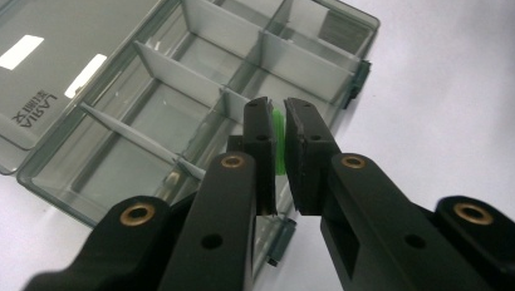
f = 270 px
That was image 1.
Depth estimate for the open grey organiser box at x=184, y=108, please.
It's 19.5cm away.

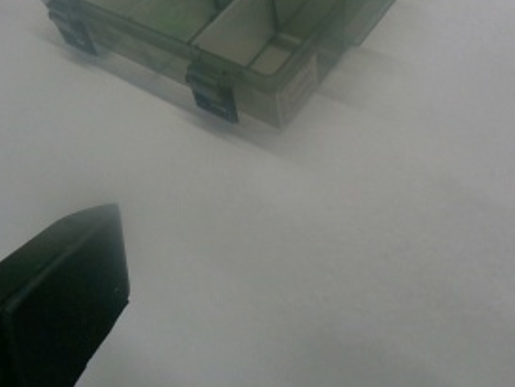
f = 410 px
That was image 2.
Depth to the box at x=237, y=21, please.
Depth: 22.2cm.

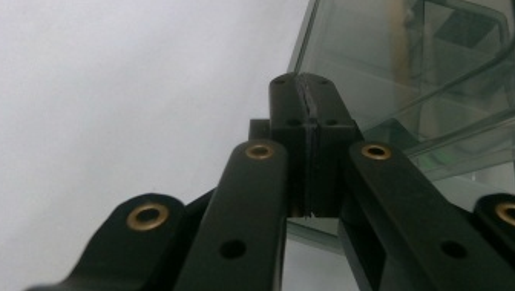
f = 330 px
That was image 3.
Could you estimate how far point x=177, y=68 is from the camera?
I'd say 23.0cm.

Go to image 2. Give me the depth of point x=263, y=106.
Maybe 20.7cm.

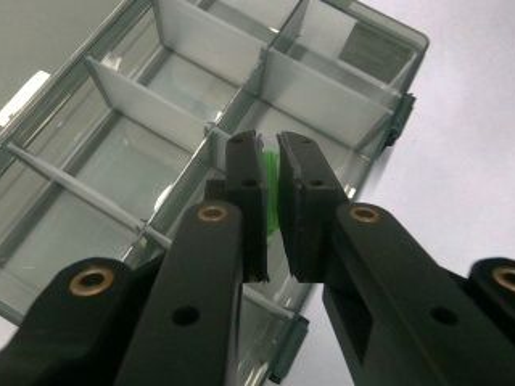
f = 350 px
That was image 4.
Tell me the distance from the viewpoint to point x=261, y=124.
Around 19.0cm.

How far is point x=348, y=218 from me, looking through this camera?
7.9cm.

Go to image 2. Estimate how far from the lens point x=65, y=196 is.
It's roughly 22.8cm from the lens.

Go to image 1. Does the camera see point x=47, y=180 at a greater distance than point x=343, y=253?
yes

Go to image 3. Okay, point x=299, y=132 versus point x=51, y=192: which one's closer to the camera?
Should be point x=299, y=132.

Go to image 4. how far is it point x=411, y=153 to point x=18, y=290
I get 21.0cm.

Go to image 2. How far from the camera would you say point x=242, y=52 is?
I'd estimate 23.8cm.

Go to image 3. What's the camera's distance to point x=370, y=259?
The depth is 7.6cm.

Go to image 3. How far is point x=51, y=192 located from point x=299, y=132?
Best guess: 16.0cm.

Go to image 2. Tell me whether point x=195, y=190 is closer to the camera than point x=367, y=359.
no

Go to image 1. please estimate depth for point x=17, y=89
That's 17.6cm.

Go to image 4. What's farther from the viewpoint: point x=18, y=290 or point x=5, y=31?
Point x=5, y=31 is the more distant one.

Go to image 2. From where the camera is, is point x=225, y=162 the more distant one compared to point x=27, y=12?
no

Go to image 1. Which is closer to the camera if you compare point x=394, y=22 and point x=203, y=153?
Point x=203, y=153 is in front.

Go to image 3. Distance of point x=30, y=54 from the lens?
Somewhere near 22.4cm.

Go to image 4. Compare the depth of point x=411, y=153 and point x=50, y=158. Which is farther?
Point x=411, y=153 sits farther back.

